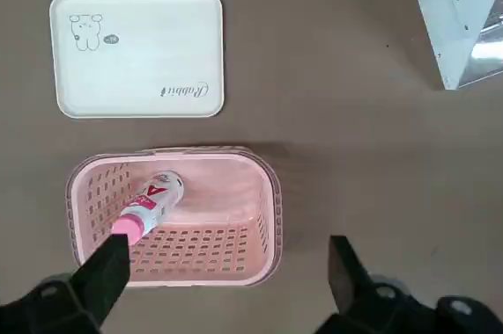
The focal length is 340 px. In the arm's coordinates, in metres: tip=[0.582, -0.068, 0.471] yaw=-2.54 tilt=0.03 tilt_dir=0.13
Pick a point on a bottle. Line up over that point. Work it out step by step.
Bottle: pixel (158, 195)
Spot straight below the gripper: (255, 128)
Offset right in the image ≈ -0.147 m
Offset up in the image ≈ -0.093 m
Image right, in the arm's axes = (cos(yaw), sin(yaw)) = (cos(-2.54), sin(-2.54)) = (-0.824, -0.566)
Image up, in the arm's axes = (-sin(yaw), cos(yaw)) = (0.566, -0.824)
Move = offset right * image right + offset up * image up = -0.147 * (-0.824, -0.566) + (-0.093) * (0.566, -0.824) = (0.068, 0.160) m
New position = tip + move = (0.582, -0.068) + (0.068, 0.160) = (0.650, 0.092) m
Distance to move = sqrt(0.068^2 + 0.160^2) = 0.174 m
Lined up already (within 0.02 m)? 0.174 >= 0.02, so no
